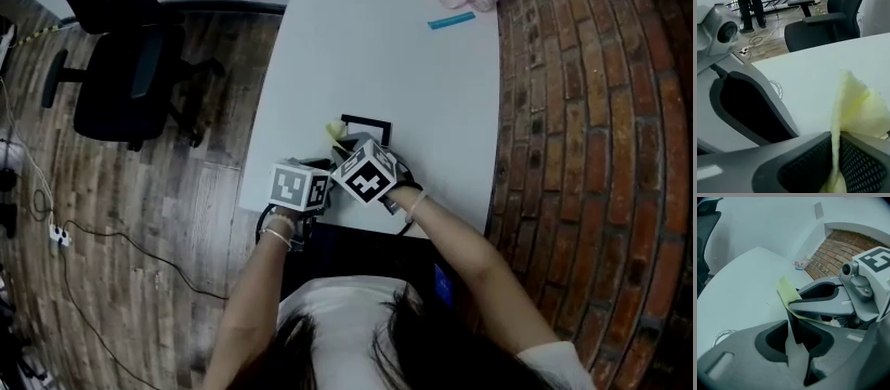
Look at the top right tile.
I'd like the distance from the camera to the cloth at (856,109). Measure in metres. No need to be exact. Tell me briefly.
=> 0.10 metres or so.
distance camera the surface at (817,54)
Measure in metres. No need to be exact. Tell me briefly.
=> Maybe 0.22 metres.
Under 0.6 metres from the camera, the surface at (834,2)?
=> No.
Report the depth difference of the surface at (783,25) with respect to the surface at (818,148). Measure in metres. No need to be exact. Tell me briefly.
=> It's 2.03 metres deeper.
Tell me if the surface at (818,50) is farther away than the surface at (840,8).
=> No.
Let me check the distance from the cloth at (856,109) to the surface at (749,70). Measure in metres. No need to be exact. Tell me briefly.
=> Around 0.11 metres.
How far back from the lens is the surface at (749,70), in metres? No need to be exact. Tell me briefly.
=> The depth is 0.13 metres.
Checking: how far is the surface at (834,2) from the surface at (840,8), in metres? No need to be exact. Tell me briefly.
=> They're about 0.13 metres apart.
